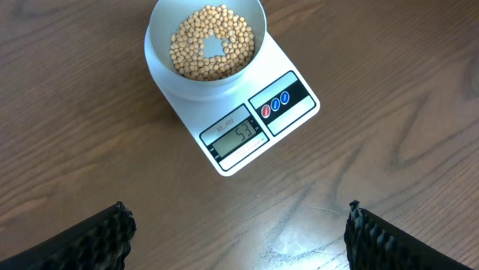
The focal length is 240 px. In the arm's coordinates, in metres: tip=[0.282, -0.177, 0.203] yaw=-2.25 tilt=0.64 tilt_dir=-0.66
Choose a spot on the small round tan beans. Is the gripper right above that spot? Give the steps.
Small round tan beans: pixel (193, 52)
Going straight down, the gripper lands at: (242, 193)
Gap right in the picture ≈ -0.058 m
Gap up in the picture ≈ 0.159 m
Picture right, in the arm's axes = (cos(yaw), sin(yaw)) = (cos(-2.25), sin(-2.25)) = (-0.628, -0.778)
Picture up, in the arm's axes = (-sin(yaw), cos(yaw)) = (0.778, -0.628)
Move = gap right × picture right + gap up × picture up = -0.058 × (-0.628, -0.778) + 0.159 × (0.778, -0.628) = (0.160, -0.055) m
New position = tip + move = (0.282, -0.177) + (0.160, -0.055) = (0.442, -0.232) m
Length of the move = √(0.160² + (-0.055)²) = 0.169 m
Lined up (within 0.02 m)? 0.169 ≥ 0.02, so no
